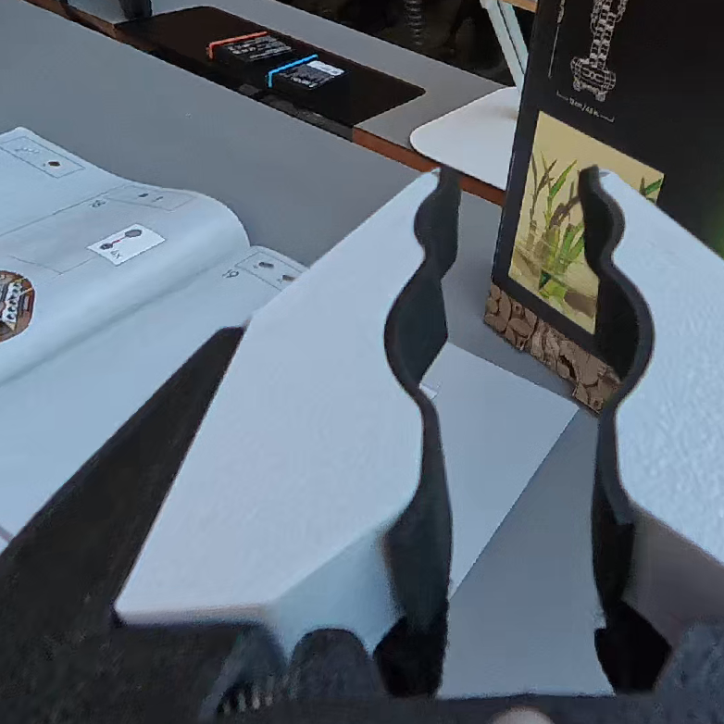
farther item, the spot at pixel (62,229) vs the spot at pixel (187,135): spot at pixel (187,135)
distance from camera to the spot at pixel (301,131) (metres): 0.52
d(the spot at pixel (34,554), the spot at pixel (46,466)) (metres): 0.25
less depth (the spot at pixel (32,150) vs the spot at pixel (46,466)): spot at pixel (46,466)
the spot at pixel (431,49) vs the spot at pixel (34,554) nearer: spot at pixel (34,554)
measured distance the spot at pixel (187,135) to the spot at pixel (32,150) (metres): 0.09
